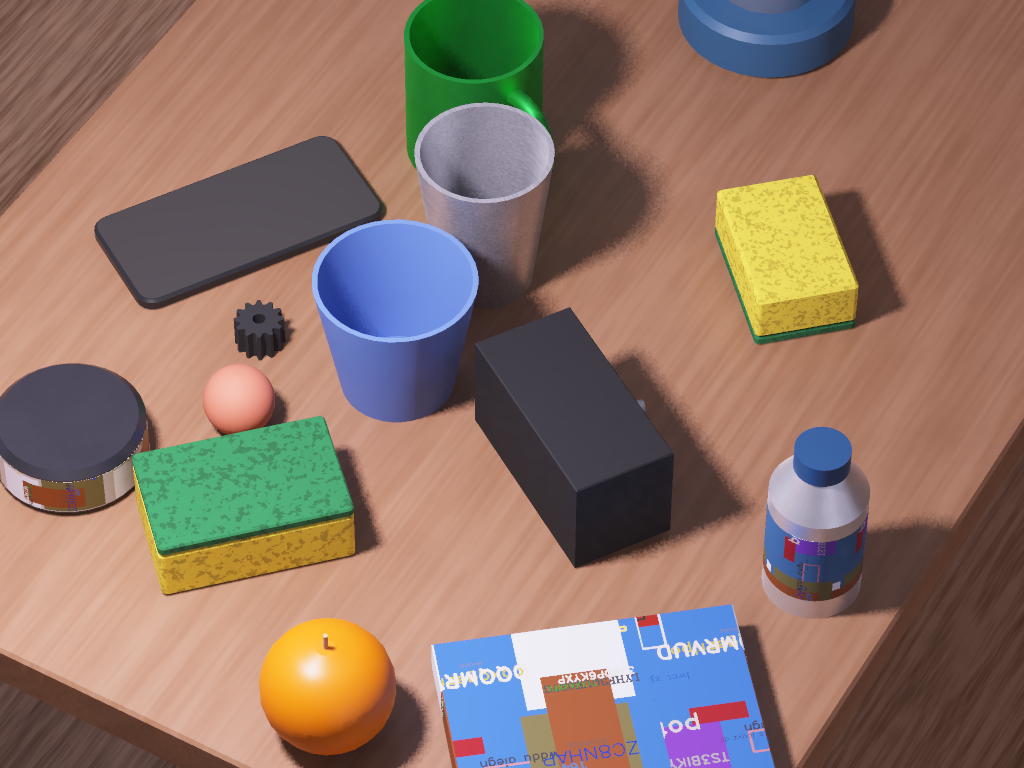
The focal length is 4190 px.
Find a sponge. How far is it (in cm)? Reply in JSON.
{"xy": [786, 259], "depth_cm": 235.3}
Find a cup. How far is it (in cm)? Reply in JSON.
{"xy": [395, 315], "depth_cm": 234.8}
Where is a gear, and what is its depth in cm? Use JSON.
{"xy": [259, 330], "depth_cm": 233.9}
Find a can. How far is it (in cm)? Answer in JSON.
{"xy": [70, 437], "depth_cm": 226.6}
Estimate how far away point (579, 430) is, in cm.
223.1
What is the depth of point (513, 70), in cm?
237.6
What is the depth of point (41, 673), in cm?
220.8
